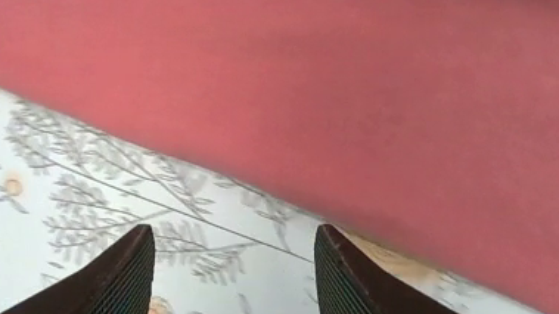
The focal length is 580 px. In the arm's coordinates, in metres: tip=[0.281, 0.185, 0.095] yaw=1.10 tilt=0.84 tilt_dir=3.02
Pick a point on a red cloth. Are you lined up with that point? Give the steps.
Red cloth: at (419, 19)
Spot straight below the gripper: (310, 193)
Gap right in the picture ≈ 0.039 m
Gap up in the picture ≈ 0.065 m
Picture right, in the arm's axes = (cos(yaw), sin(yaw)) = (cos(1.10), sin(1.10)) = (0.454, 0.891)
Picture up, in the arm's axes = (-sin(yaw), cos(yaw)) = (-0.891, 0.454)
Move = gap right × picture right + gap up × picture up = 0.039 × (0.454, 0.891) + 0.065 × (-0.891, 0.454) = (-0.040, 0.064) m
Goal = tip + move = (0.281, 0.185) + (-0.040, 0.064) = (0.241, 0.249) m
Length of the move = √((-0.040)² + 0.064²) = 0.075 m
Lined up (within 0.02 m)? 0.075 ≥ 0.02, so no
